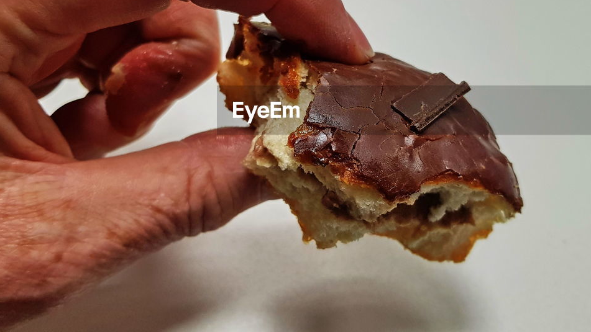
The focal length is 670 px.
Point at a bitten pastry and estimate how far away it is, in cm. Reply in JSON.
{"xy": [370, 146], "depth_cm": 14.1}
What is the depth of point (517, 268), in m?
0.202
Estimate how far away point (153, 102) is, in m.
0.186
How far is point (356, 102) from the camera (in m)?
0.147
